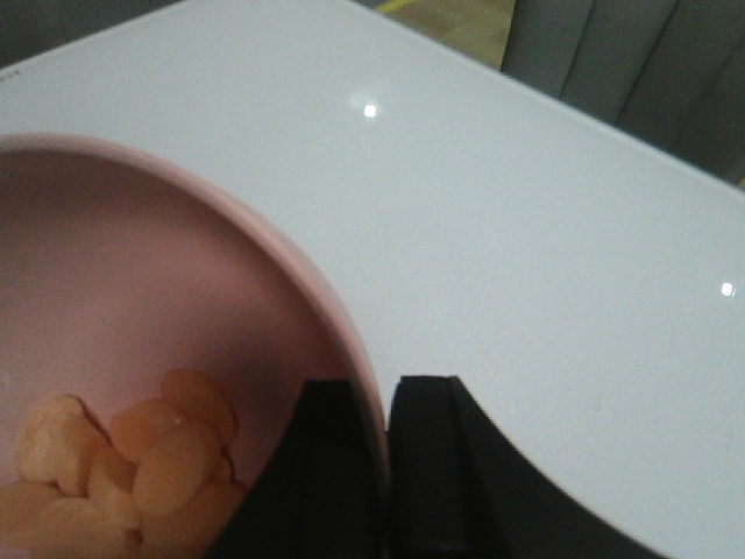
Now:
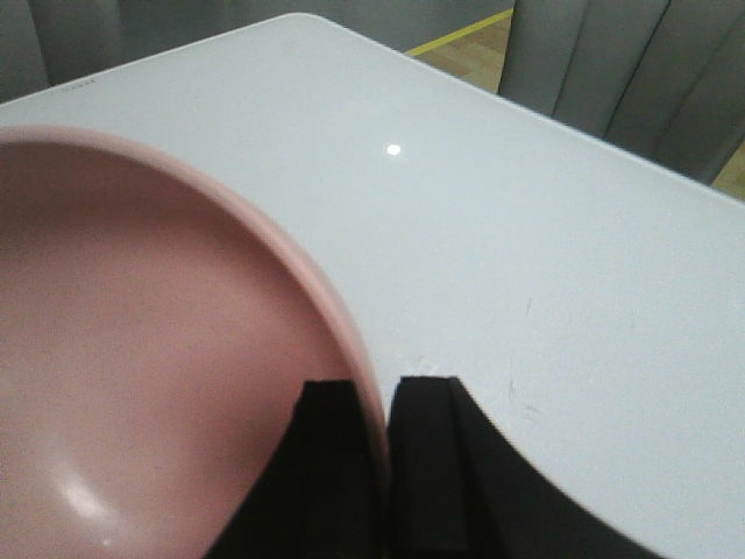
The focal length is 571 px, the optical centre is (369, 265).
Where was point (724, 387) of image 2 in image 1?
out of view
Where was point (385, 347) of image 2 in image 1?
hidden
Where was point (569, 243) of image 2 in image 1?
[625, 294]
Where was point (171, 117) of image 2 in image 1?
[117, 119]
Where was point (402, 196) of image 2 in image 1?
[414, 229]
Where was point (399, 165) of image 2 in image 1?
[408, 186]
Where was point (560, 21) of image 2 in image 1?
out of view
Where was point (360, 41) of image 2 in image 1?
[349, 13]
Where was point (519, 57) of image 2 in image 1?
[526, 28]
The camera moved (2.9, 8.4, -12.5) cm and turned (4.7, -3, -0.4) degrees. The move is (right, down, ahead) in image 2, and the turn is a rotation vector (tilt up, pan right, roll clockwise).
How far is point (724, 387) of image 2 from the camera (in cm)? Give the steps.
Match in image 1: out of view, so can't triangulate
Depth by eye ≈ 45.9 cm
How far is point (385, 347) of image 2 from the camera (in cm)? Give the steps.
Match in image 1: hidden, so can't triangulate
Depth by eye ≈ 46.3 cm
